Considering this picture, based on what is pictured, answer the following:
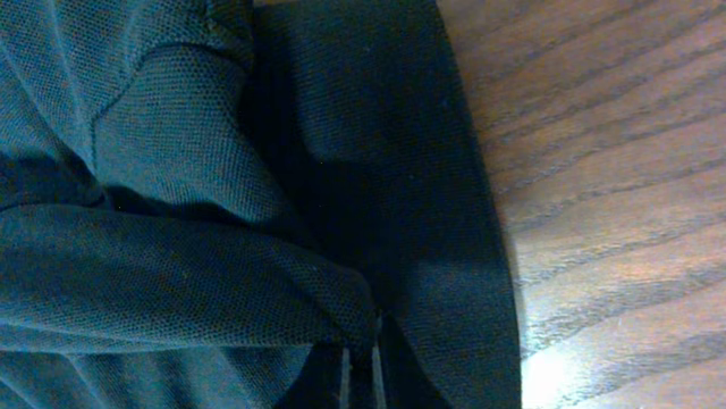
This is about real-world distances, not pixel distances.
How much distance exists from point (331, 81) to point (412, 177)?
33mm

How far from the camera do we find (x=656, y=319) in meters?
0.10

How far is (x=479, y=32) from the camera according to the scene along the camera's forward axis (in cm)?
9.2

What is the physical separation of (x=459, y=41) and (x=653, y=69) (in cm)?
4.5

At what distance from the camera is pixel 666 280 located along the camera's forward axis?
97 mm

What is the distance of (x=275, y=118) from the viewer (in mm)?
102

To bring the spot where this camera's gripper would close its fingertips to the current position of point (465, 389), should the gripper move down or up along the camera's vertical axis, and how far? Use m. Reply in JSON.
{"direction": "down", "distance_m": 0.023}

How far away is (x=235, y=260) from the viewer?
0.10 meters

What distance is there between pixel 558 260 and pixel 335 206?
6.5 cm

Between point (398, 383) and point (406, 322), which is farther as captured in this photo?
point (406, 322)

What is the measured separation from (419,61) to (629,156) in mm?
57

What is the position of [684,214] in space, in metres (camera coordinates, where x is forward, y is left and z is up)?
(0.091, -0.081, -0.003)

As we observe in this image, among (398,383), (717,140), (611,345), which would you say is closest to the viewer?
(398,383)

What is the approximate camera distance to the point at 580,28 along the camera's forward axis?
0.281 ft

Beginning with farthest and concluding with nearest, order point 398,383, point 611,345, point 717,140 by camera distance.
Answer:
point 611,345 → point 717,140 → point 398,383

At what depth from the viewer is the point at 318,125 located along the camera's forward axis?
100 mm

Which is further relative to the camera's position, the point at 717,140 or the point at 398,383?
the point at 717,140

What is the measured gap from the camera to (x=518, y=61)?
91 mm

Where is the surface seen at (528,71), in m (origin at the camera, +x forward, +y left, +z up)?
(0.091, -0.042, 0.033)

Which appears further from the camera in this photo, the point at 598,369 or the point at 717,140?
the point at 598,369

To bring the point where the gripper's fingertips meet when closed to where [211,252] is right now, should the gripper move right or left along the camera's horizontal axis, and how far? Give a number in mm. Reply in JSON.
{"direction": "left", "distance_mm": 39}

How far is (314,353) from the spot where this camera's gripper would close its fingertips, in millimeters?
26

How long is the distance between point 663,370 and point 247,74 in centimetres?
14.2

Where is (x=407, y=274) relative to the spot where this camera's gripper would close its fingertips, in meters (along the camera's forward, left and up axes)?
(0.012, -0.014, 0.014)

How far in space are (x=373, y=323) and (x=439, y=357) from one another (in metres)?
0.04

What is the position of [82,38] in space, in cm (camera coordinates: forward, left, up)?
(10.1, 7.7, 4.6)

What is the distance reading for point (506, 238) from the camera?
4.14 inches
